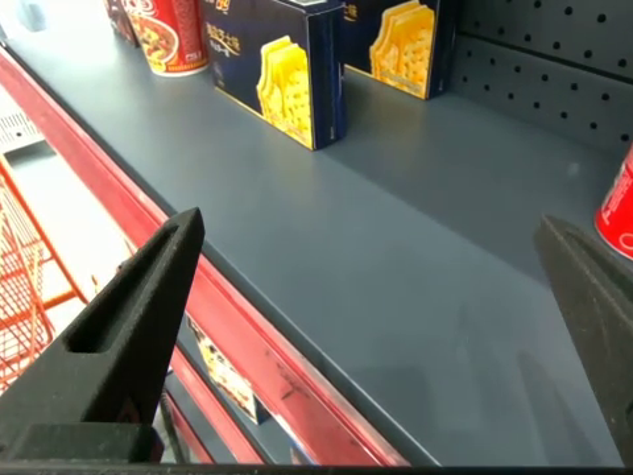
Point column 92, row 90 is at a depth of 46.8 centimetres.
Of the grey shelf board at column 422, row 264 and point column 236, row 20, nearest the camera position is the grey shelf board at column 422, row 264.
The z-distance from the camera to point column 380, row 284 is 26.7 centimetres.
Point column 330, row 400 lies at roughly 21.3 centimetres from the camera.
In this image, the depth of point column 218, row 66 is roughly 43.2 centimetres.
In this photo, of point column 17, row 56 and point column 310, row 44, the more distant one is point column 17, row 56.
